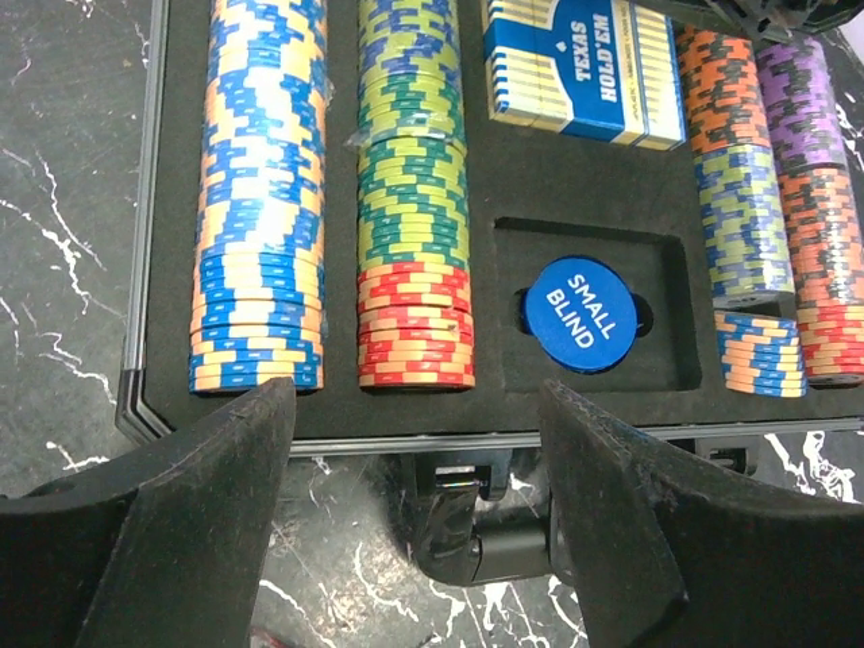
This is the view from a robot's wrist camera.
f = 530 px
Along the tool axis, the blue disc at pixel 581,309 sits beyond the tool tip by 64mm.
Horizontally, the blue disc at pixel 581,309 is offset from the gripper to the right.
